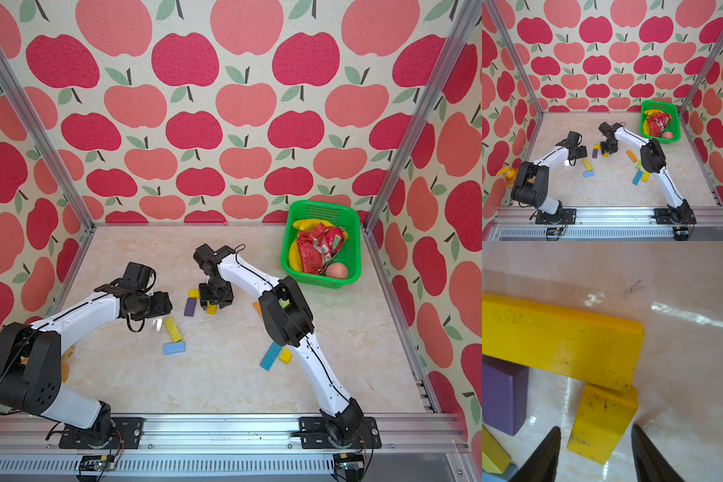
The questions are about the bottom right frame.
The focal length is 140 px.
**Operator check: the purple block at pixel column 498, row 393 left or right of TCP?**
left

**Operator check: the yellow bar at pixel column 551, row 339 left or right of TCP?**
left

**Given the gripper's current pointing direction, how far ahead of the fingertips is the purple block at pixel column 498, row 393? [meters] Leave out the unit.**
0.007

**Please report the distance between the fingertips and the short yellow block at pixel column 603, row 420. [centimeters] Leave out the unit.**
2.4

